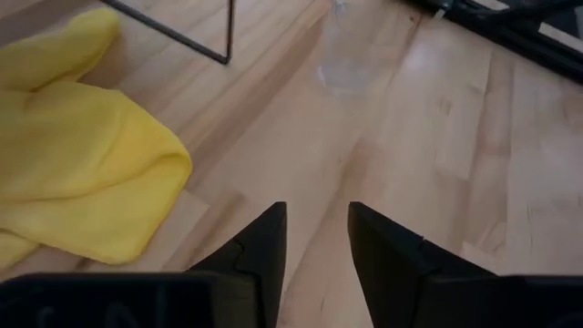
For the crumpled yellow cloth near (77, 174), what's the left/right correction for the gripper, in centimetres? 17.8 cm left
What's the z-distance of the crumpled yellow cloth near (77, 174) from the camera, in centimetres? 22.7 cm
